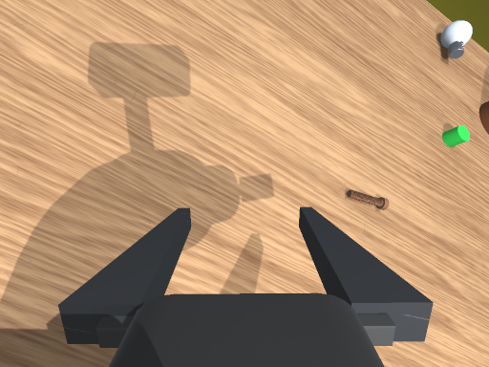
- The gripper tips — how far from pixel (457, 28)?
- Around 43.0 cm
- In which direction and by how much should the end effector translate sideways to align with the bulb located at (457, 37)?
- Right: 29.5 cm
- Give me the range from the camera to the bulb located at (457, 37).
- Around 38.7 cm
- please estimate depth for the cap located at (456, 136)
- Around 34.2 cm
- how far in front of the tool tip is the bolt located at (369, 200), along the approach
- Around 9.1 cm
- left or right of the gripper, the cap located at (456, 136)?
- Right
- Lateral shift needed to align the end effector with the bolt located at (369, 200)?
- Right: 12.3 cm
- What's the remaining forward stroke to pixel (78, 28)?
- Around 8.4 cm
